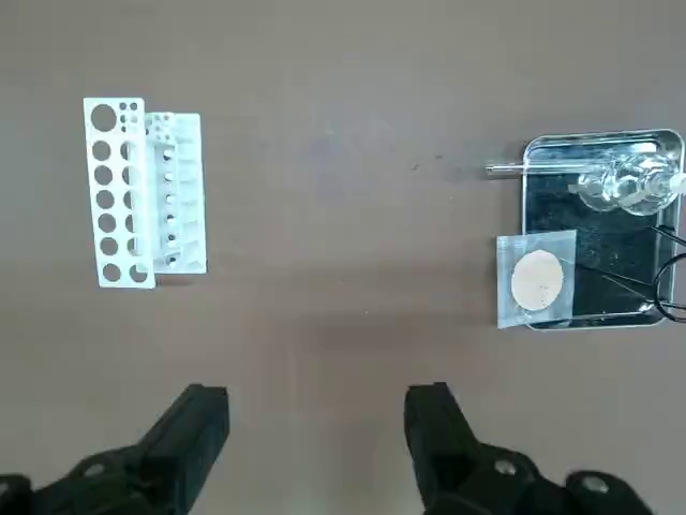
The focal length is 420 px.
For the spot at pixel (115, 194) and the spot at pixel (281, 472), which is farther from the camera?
It's the spot at pixel (281, 472).

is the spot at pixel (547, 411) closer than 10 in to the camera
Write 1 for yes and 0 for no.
0

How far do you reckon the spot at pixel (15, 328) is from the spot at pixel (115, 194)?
Around 12.6 in, point to point.

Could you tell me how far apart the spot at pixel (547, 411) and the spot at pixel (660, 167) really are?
About 14.7 in, straight-line.

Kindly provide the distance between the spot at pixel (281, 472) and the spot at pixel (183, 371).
Straight line: 8.7 in.

